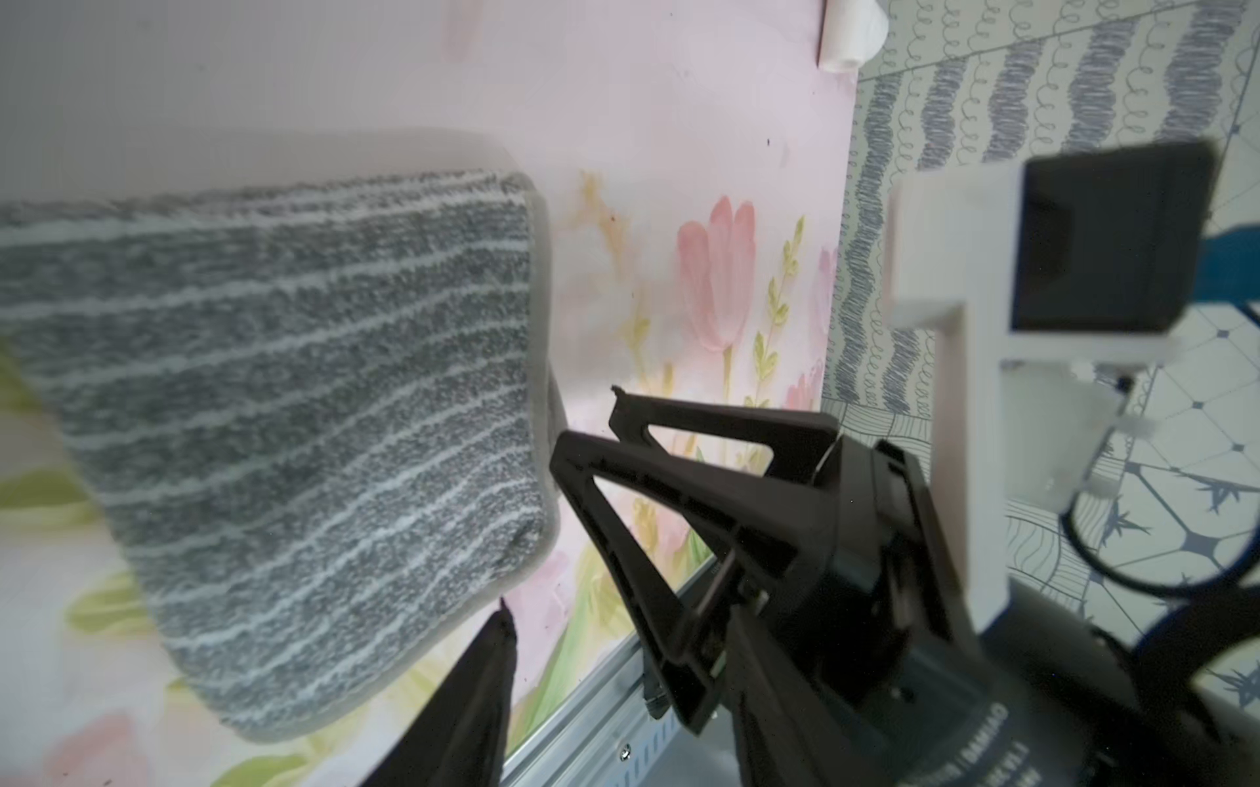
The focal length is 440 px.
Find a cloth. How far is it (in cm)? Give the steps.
Location: (282, 353)
Opposite edges: (266, 190), (307, 732)
Size in pixels = sqrt((307 - 266)^2 + (732 - 190)^2) = 544 px
Actual size ≈ 14.1 cm
Depth = focal length * actual size / size in pixels = 440 * 14.1 / 544 = 11.4 cm
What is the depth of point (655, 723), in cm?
33.3
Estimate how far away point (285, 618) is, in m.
0.120
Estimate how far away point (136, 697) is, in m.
0.115
